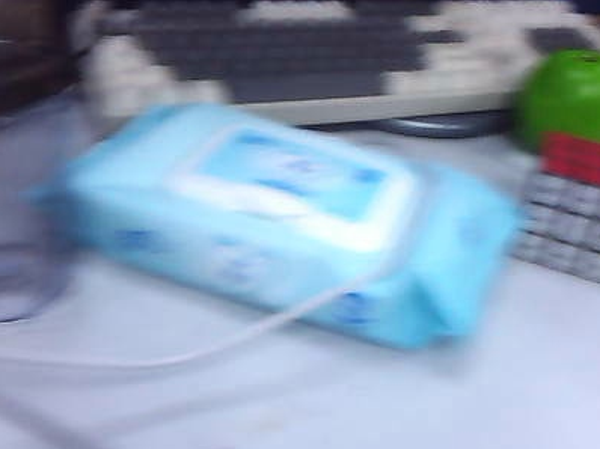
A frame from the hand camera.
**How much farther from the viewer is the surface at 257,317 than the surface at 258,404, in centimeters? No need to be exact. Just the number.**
4

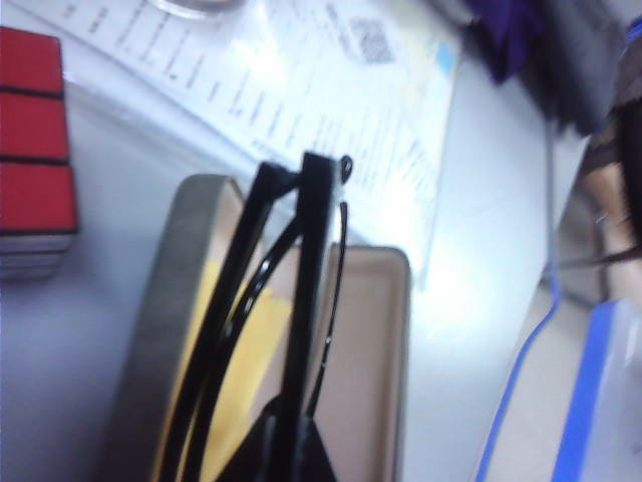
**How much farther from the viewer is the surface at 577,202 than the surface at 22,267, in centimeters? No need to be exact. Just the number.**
177

